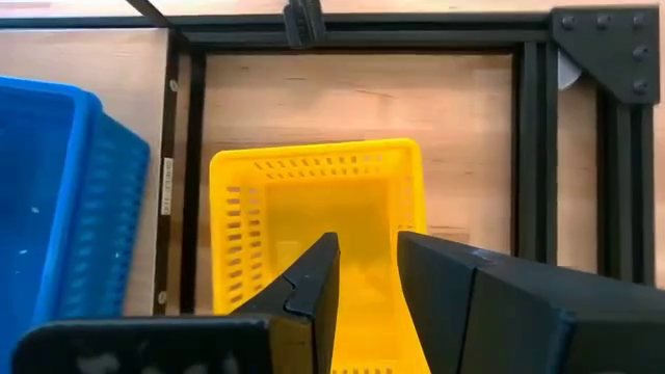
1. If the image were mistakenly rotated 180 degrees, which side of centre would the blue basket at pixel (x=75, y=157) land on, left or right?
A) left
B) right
B
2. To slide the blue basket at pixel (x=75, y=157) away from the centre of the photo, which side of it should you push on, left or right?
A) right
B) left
A
